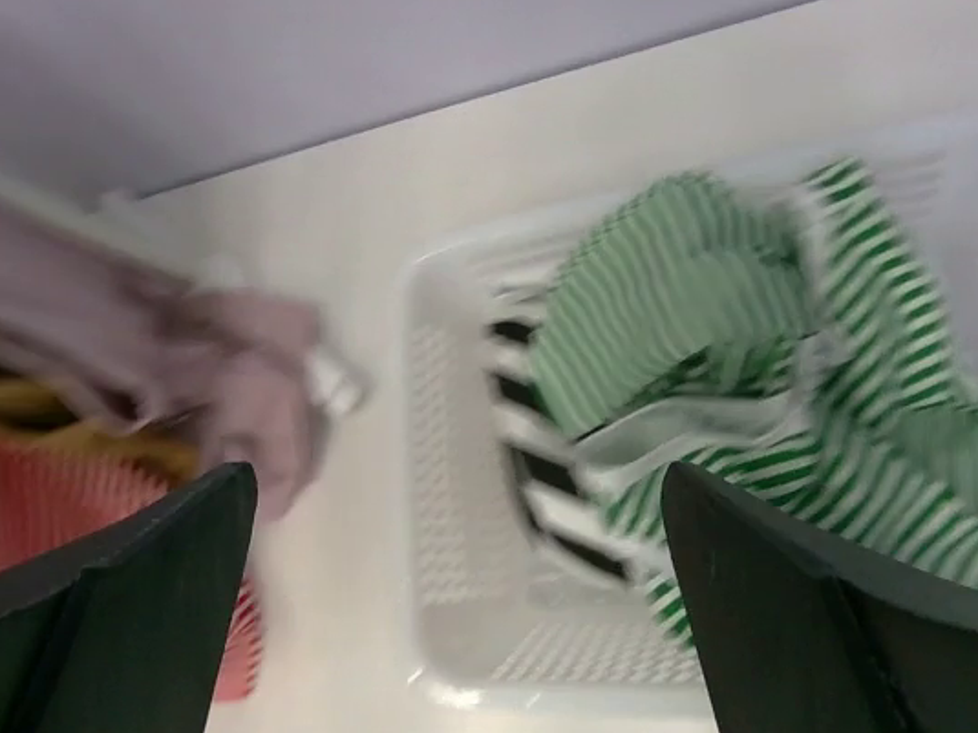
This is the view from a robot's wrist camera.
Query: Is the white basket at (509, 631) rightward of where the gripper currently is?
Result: yes
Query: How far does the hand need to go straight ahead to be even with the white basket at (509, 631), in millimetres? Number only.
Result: 80
